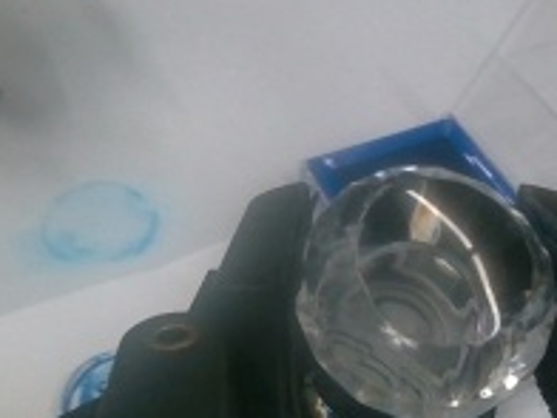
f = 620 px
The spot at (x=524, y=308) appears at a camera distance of 3.0 in.
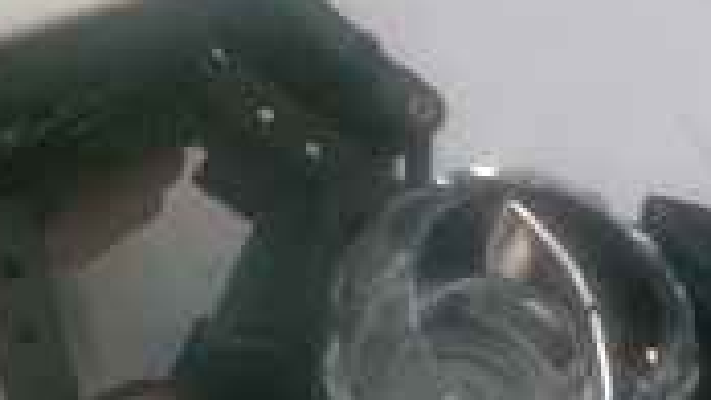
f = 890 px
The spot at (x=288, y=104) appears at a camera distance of 6.1 in.
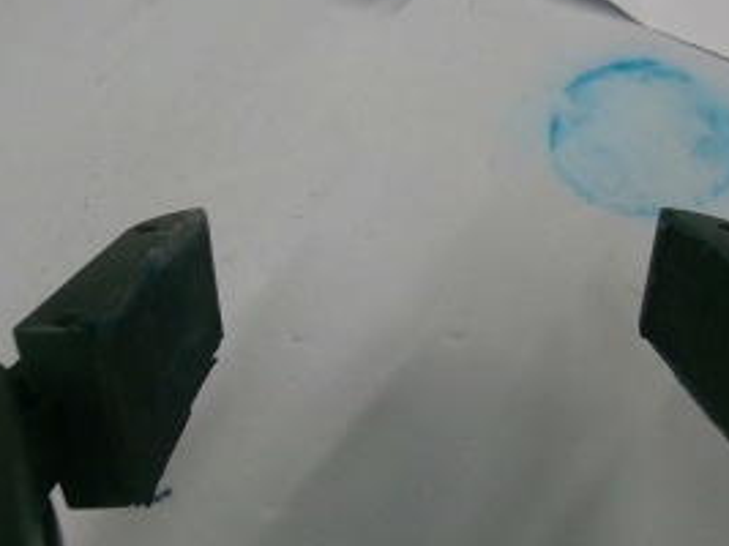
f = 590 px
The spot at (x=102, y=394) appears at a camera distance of 2.8 in.
